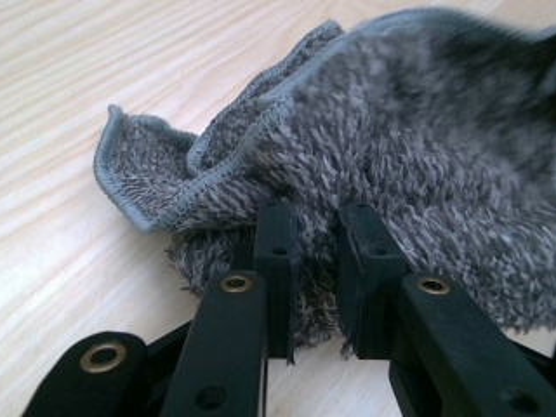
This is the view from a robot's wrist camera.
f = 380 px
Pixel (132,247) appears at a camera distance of fifteen centimetres.
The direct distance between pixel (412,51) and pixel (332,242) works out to five centimetres.
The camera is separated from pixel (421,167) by ten centimetres.
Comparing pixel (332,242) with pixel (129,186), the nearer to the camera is pixel (332,242).
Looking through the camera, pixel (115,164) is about fourteen centimetres away.
